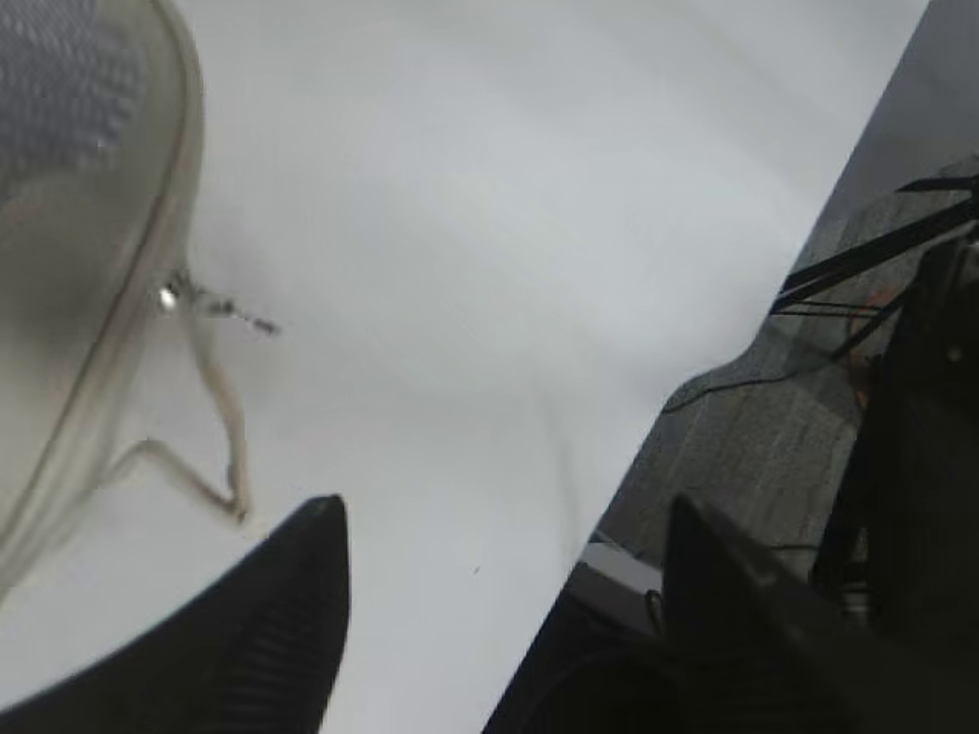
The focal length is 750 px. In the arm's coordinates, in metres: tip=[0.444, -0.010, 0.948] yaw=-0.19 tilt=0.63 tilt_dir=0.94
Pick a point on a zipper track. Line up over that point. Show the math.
Zipper track: at (135, 297)
Going straight down, the gripper lands at: (354, 515)
Gap right in the picture ≈ -0.064 m
Gap up in the picture ≈ 0.049 m
Picture right, in the arm's axes = (cos(yaw), sin(yaw)) = (cos(-0.19), sin(-0.19)) = (0.982, -0.189)
Picture up, in the arm's axes = (-sin(yaw), cos(yaw)) = (0.189, 0.982)
Move = gap right × picture right + gap up × picture up = -0.064 × (0.982, -0.189) + 0.049 × (0.189, 0.982) = (-0.054, 0.060) m
Target = tip + move = (0.444, -0.010) + (-0.054, 0.060) = (0.390, 0.050) m
Length of the move = √((-0.054)² + 0.060²) = 0.081 m
Lined up to begin with (within 0.02 m)? 0.081 ≥ 0.02, so no
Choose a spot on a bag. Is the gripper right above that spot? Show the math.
Bag: at (61, 262)
Going straight down, the gripper lands at: (354, 515)
Gap right in the picture ≈ -0.078 m
Gap up in the picture ≈ 0.054 m
Picture right, in the arm's axes = (cos(yaw), sin(yaw)) = (cos(-0.19), sin(-0.19)) = (0.982, -0.189)
Picture up, in the arm's axes = (-sin(yaw), cos(yaw)) = (0.189, 0.982)
Move = gap right × picture right + gap up × picture up = -0.078 × (0.982, -0.189) + 0.054 × (0.189, 0.982) = (-0.066, 0.068) m
Target = tip + move = (0.444, -0.010) + (-0.066, 0.068) = (0.378, 0.058) m
Length of the move = √((-0.066)² + 0.068²) = 0.095 m
Lined up (within 0.02 m)? 0.095 ≥ 0.02, so no
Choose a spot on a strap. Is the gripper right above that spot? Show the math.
Strap: at (236, 439)
Going straight down, the gripper lands at: (354, 515)
Gap right in the picture ≈ -0.046 m
Gap up in the picture ≈ 0.028 m
Picture right, in the arm's axes = (cos(yaw), sin(yaw)) = (cos(-0.19), sin(-0.19)) = (0.982, -0.189)
Picture up, in the arm's axes = (-sin(yaw), cos(yaw)) = (0.189, 0.982)
Move = gap right × picture right + gap up × picture up = -0.046 × (0.982, -0.189) + 0.028 × (0.189, 0.982) = (-0.040, 0.036) m
Target = tip + move = (0.444, -0.010) + (-0.040, 0.036) = (0.404, 0.026) m
Length of the move = √((-0.040)² + 0.036²) = 0.054 m
Lined up (within 0.02 m)? 0.054 ≥ 0.02, so no
